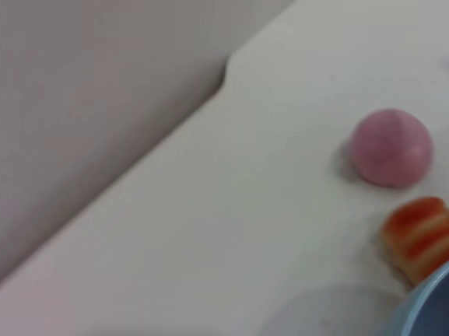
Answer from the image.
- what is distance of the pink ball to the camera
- That's 37.1 centimetres.
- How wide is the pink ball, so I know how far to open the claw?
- I'd put it at 6.5 centimetres.
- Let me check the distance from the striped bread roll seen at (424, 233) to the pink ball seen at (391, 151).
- roughly 7.6 centimetres
